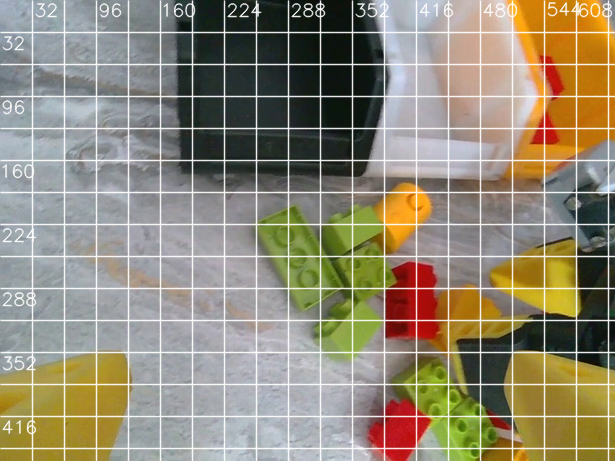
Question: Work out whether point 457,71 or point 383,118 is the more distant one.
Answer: point 457,71

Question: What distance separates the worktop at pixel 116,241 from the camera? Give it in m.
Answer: 0.223

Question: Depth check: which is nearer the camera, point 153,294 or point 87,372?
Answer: point 87,372

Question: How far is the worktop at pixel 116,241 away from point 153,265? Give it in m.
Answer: 0.026

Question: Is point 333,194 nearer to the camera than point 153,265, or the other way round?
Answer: point 153,265

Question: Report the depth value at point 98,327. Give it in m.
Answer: 0.207

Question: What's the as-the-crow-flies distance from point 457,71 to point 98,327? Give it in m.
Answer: 0.335

